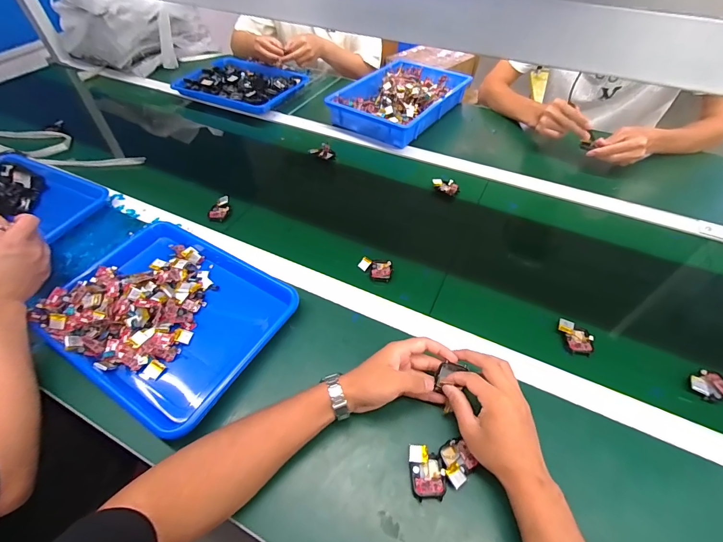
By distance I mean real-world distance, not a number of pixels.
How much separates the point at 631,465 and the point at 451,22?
0.498 meters

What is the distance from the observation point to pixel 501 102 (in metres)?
0.894

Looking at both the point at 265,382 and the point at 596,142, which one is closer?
the point at 265,382

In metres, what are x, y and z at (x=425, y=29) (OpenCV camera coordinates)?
(0.050, -0.191, 0.278)

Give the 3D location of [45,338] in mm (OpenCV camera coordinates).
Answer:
(-435, 93, 484)

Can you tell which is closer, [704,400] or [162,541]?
[162,541]

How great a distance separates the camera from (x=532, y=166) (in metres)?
0.823

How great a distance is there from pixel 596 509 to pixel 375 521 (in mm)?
246

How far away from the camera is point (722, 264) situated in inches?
25.28

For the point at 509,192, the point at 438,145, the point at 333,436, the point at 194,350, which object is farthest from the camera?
the point at 438,145

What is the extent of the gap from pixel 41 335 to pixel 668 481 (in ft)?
2.641

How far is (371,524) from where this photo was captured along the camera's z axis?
1.245 ft

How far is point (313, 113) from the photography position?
39.39 inches

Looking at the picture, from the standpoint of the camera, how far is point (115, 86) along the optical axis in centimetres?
117.6

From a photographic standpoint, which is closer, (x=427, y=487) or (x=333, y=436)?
(x=427, y=487)

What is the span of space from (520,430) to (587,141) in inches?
26.58

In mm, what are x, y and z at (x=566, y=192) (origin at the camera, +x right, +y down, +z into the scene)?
(430, -165, 737)

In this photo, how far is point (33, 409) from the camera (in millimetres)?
431

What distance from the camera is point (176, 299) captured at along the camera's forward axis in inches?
20.47

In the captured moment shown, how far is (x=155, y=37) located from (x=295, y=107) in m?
0.502

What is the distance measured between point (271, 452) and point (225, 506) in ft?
0.216

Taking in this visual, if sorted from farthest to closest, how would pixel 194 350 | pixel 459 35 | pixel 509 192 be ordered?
pixel 509 192
pixel 194 350
pixel 459 35

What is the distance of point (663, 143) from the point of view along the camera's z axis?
757 millimetres
